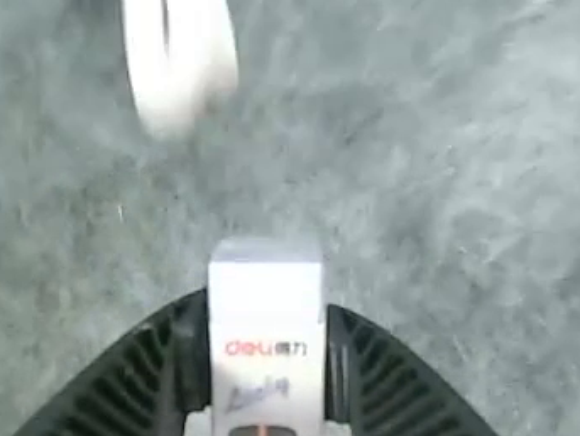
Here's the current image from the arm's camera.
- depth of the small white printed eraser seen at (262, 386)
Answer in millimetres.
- Depth: 124 millimetres.
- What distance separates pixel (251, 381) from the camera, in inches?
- Depth: 4.9 inches.
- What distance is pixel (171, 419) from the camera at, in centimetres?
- About 11.0 centimetres.
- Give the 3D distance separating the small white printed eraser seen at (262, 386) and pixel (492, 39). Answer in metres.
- 0.130 metres
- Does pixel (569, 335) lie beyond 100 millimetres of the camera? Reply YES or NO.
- YES.
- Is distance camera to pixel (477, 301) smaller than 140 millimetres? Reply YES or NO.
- NO.
